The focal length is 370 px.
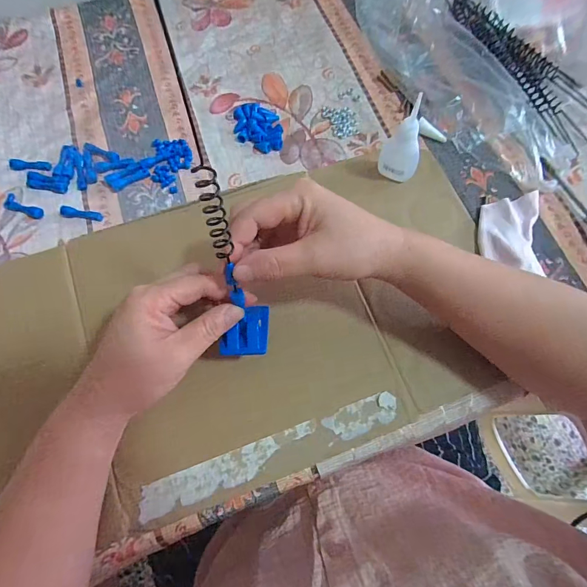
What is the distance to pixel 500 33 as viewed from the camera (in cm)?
41.2

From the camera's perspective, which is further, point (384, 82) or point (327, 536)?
point (384, 82)

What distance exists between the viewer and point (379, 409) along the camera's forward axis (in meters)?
0.291

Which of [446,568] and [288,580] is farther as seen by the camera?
[288,580]

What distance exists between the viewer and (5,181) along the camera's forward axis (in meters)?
0.365

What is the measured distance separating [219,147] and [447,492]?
392 mm

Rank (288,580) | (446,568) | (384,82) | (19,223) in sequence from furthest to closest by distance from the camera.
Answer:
(384,82)
(19,223)
(288,580)
(446,568)

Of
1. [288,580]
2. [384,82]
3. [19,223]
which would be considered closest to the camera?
[288,580]

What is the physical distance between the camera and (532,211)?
0.345 meters

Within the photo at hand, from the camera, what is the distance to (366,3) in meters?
0.427

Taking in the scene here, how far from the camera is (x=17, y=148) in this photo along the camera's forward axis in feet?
1.247

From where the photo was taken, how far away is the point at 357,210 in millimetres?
237

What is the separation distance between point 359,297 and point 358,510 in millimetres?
178

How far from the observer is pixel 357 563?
24.3cm

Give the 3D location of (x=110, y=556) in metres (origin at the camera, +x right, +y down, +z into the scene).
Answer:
(-0.130, 0.187, 0.261)

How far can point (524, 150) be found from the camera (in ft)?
1.164

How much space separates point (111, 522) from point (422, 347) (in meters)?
0.272

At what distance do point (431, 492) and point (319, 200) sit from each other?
0.897 feet

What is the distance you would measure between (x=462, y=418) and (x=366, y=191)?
22.1 centimetres

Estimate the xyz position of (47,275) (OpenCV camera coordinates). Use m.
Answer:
(-0.219, -0.016, 0.328)

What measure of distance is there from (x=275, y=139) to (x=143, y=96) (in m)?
0.160

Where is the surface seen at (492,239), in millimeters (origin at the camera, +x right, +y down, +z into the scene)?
(180, -48, 330)

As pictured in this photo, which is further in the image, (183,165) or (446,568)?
(183,165)
